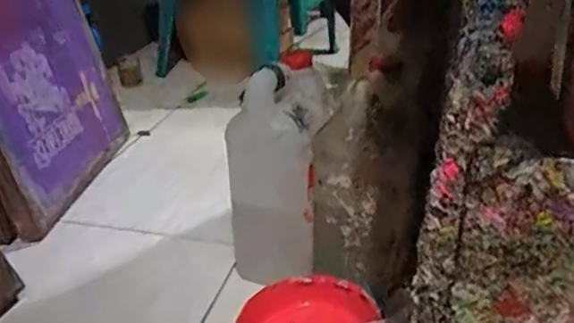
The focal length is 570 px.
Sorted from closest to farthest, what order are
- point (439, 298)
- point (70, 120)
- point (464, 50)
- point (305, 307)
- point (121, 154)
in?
1. point (464, 50)
2. point (439, 298)
3. point (305, 307)
4. point (70, 120)
5. point (121, 154)

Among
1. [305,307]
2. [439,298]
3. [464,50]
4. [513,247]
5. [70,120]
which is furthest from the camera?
[70,120]

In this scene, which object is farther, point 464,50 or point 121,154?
point 121,154

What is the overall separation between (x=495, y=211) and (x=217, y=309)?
521 millimetres

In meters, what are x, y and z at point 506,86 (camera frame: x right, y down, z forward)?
(0.136, -0.046, 0.353)

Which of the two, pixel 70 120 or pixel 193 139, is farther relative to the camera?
pixel 193 139

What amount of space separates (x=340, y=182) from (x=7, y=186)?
564mm

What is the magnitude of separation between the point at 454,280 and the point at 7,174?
2.500 feet

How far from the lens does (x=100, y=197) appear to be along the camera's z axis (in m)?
1.062

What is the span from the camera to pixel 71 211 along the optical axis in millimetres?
1029

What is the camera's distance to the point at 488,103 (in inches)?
14.17

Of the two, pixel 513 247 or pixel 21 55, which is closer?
pixel 513 247

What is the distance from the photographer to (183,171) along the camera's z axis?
1.194 m

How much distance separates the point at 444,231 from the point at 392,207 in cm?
32.5

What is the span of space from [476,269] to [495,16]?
0.609ft

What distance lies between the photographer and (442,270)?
0.433 meters

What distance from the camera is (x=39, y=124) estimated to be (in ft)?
3.157

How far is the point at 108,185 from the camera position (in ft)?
3.657

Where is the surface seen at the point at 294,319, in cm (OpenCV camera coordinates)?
(0.9, 19.7, 70.8)

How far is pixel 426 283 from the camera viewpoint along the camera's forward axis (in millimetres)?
444

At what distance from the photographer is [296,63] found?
83.4 cm

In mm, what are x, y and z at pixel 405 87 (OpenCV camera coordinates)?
(147, -91, 708)

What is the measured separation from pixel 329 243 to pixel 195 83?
99.3 centimetres
